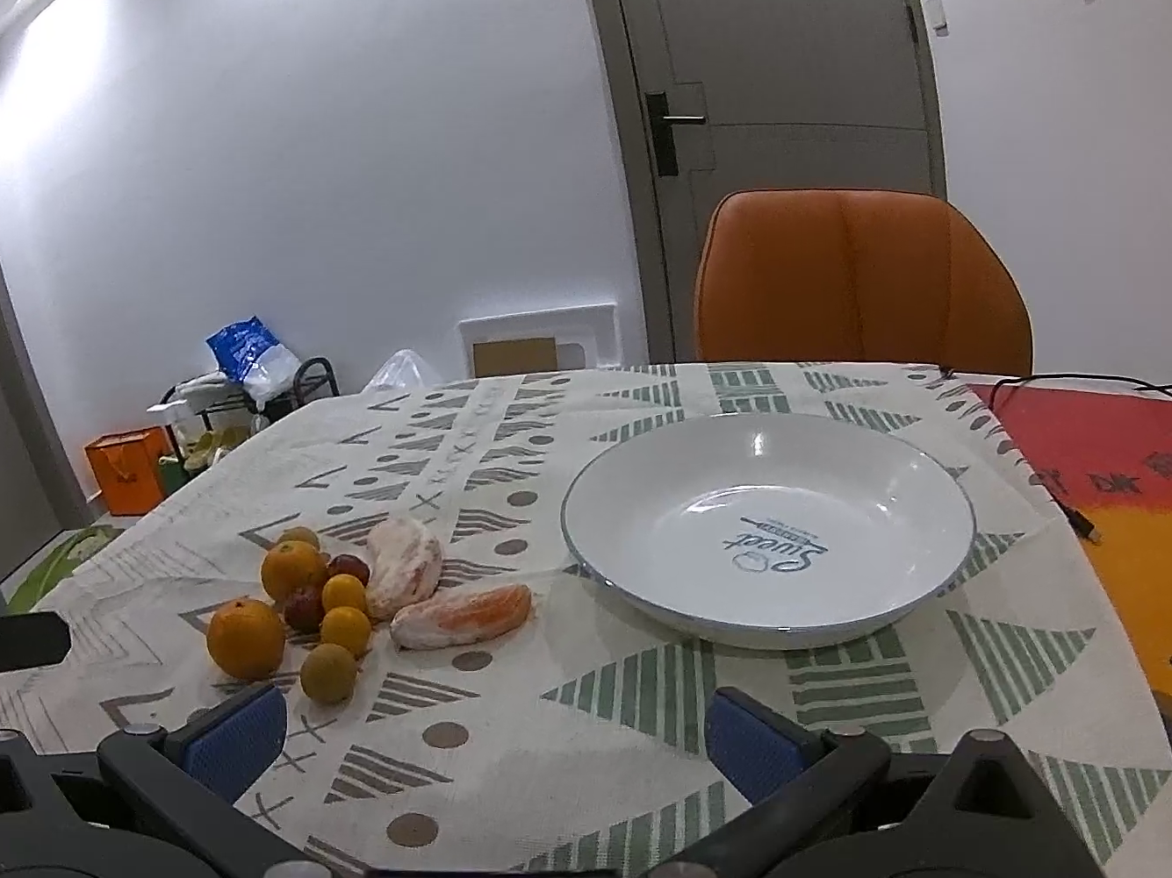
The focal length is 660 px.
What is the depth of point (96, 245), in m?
2.037
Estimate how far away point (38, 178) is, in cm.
192.9
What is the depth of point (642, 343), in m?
1.758
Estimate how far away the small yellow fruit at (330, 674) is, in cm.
30.6
